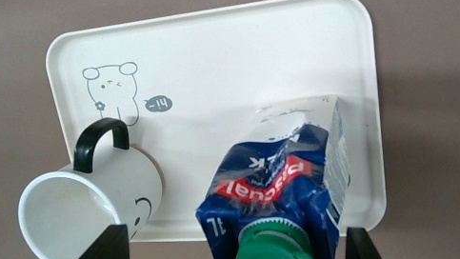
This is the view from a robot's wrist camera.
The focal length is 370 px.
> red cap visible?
No.
> Give the pixel coordinates of the green cap.
x=277, y=258
